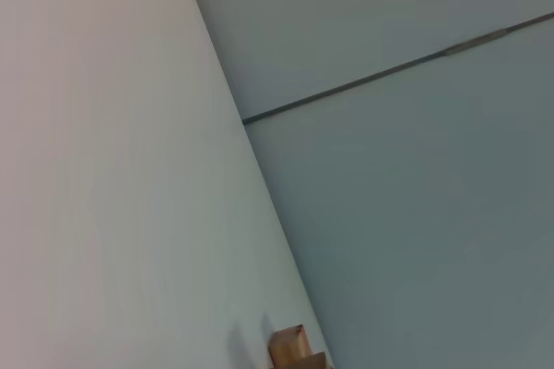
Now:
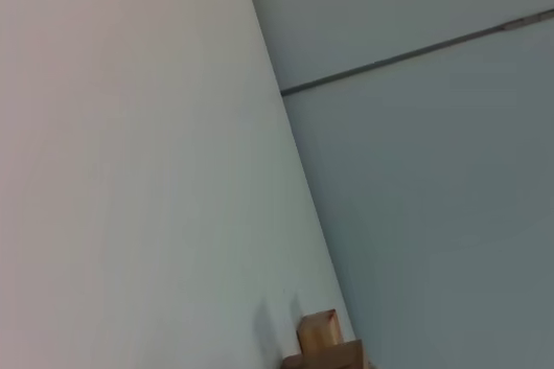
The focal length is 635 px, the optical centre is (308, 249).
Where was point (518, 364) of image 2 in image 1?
[482, 362]
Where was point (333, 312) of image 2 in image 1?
[301, 327]
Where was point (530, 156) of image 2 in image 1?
[478, 169]
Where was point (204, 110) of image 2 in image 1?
[173, 156]
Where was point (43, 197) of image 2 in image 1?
[52, 260]
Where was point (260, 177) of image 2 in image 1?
[227, 207]
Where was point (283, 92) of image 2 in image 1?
[246, 121]
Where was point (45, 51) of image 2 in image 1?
[43, 139]
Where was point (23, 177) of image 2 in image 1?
[36, 247]
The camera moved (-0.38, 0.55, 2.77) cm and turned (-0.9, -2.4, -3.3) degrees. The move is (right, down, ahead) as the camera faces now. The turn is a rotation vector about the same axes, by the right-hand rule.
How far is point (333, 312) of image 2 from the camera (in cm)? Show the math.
Same point in image 1: (301, 327)
Lens distortion: small
Without the rotation = (301, 327) rotated by (0.9, 2.4, 3.3) degrees = (323, 317)
Disparity in x = 323 - 333 = -10 px
Pixels from centre = 323 - 308 = 15 px
Depth = (focal length * move right - pixels from centre * move ahead) / disparity = (635 * (-0.38) - 15 * 2.77) / (-10) = (-241.3 - 41.55) / (-10) = -282.85 / (-10) = 28.3 cm
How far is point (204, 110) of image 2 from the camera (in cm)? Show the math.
Same point in image 1: (173, 156)
Lens distortion: small
Without the rotation = (173, 156) rotated by (0.9, 2.4, 3.3) degrees = (206, 140)
Disparity in y = 140 - 110 = 30 px
Pixels from centre = 140 - 249 = -109 px
Depth = (focal length * move down - pixels from centre * move ahead) / disparity = (635 * 0.55 - (-109) * 2.77) / 30 = (349.25 - (-301.93)) / 30 = 651.18 / 30 = 21.7 cm
